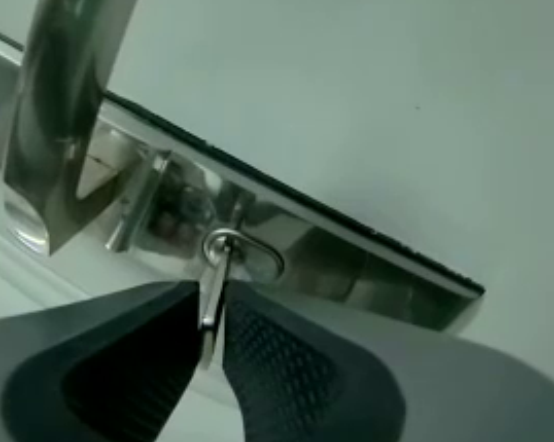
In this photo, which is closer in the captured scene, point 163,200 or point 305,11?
point 305,11

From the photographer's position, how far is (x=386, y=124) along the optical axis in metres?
0.13

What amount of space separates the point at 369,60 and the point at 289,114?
0.131 ft

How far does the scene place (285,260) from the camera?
15.0 cm

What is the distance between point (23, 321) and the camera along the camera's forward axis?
0.06 m

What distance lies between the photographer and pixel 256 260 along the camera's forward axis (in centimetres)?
15.3

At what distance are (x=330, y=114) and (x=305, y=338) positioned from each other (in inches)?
3.43

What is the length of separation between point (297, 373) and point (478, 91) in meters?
0.13

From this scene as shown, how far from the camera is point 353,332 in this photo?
8.2 centimetres

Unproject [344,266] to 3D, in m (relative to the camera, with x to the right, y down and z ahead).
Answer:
(0.032, 0.022, 0.153)

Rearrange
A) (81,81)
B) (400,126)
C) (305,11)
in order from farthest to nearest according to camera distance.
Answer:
1. (400,126)
2. (305,11)
3. (81,81)

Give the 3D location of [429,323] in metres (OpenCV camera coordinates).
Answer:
(0.091, 0.064, 0.188)

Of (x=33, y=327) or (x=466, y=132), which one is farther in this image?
(x=466, y=132)

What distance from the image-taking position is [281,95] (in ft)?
0.40

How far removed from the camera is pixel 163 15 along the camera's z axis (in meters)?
0.10

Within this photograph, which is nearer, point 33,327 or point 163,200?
point 33,327

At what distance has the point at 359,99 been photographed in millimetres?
123

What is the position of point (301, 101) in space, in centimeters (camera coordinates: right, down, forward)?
(1.1, -4.8, 12.3)

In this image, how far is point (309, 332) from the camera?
3.25 inches

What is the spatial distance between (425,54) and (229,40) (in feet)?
0.27

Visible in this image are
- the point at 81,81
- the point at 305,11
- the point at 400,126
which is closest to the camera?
the point at 81,81

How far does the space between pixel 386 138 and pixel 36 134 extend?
0.425 feet

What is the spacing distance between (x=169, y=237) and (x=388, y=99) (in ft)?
0.38
